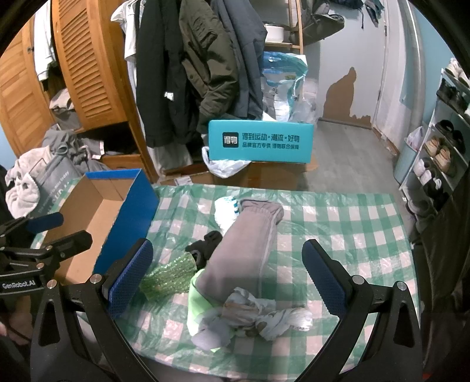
To pick up the teal printed shoebox, how wide is it across?
1. 13.2 centimetres 2. 6.2 centimetres
-> 1.
For my depth test, please say which of the rolled grey sweatpant leg and the green-and-white checked plastic tablecloth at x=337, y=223 is the farther object.
1. the green-and-white checked plastic tablecloth 2. the rolled grey sweatpant leg
-> 1.
